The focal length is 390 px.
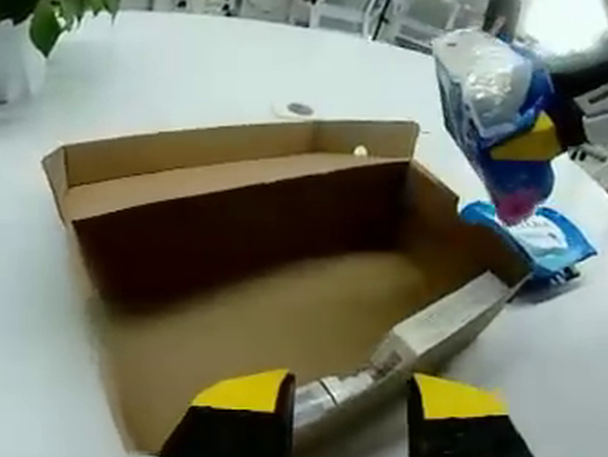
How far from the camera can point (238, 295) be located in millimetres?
296

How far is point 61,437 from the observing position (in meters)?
0.180

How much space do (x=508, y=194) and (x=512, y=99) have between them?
0.084 m

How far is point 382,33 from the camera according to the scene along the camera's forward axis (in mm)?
3181

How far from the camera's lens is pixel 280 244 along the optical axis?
1.058 ft

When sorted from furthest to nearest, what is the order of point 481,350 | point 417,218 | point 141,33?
1. point 141,33
2. point 417,218
3. point 481,350

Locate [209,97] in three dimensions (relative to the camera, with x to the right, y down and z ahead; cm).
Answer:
(-14.7, -19.3, 54.6)

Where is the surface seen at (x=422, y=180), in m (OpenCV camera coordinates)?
(0.106, -0.043, 0.331)

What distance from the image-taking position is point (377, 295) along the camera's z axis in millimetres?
327

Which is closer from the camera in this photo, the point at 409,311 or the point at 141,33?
the point at 409,311

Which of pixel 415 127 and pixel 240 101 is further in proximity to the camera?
pixel 240 101

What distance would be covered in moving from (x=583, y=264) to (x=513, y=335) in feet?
0.759

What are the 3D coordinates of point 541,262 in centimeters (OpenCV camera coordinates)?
(24.9, 4.0, 35.1)

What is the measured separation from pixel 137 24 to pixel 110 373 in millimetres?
838

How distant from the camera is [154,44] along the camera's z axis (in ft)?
2.223

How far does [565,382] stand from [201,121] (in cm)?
52.2

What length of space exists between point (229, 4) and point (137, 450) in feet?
10.188

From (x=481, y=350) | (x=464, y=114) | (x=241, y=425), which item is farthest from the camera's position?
(x=481, y=350)

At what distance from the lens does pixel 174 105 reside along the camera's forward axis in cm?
50.4

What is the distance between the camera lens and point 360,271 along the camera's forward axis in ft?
1.132

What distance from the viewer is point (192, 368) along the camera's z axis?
0.241 m

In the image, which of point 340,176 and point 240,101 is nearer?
point 340,176

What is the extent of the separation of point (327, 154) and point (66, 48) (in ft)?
1.937
